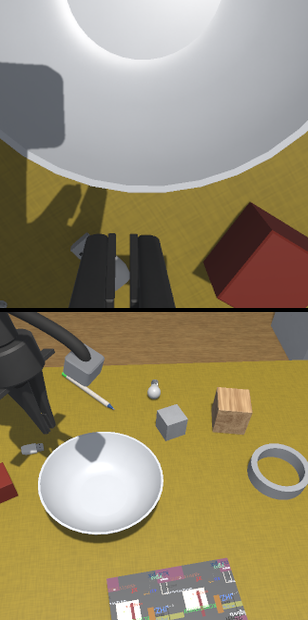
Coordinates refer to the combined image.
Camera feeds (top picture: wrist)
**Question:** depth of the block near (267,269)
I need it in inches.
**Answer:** 8.3in

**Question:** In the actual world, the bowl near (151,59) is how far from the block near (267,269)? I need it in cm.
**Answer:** 11.5cm

